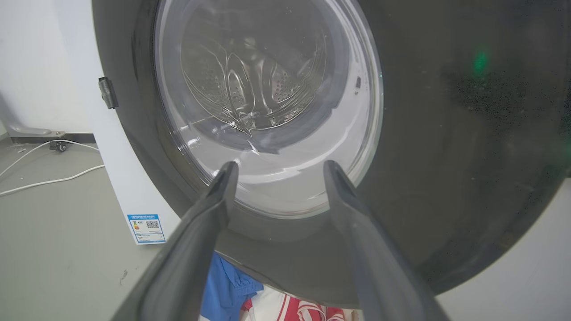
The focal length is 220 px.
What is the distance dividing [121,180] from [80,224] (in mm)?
369

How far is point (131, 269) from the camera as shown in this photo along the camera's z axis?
54.7 centimetres

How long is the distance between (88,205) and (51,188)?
20.0 centimetres

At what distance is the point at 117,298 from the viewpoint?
486mm

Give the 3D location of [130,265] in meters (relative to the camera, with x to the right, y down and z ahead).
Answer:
(-0.396, 0.287, 0.557)

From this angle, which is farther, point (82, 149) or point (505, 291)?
point (82, 149)

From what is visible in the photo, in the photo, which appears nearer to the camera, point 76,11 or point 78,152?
point 76,11

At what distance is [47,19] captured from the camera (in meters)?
0.716

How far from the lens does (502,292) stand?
59.5 cm

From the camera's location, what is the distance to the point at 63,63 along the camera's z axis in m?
0.803

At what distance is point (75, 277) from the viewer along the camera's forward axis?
1.694 feet

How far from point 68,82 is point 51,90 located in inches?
3.39

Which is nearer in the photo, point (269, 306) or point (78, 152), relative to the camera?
point (269, 306)

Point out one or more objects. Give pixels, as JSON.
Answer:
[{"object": "door", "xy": [446, 134]}]

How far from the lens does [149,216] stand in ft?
1.719

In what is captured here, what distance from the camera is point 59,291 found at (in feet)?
1.581

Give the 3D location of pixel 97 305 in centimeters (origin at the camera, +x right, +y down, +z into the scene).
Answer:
(-42.2, 34.1, 47.2)

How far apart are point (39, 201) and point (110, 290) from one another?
48.4 cm
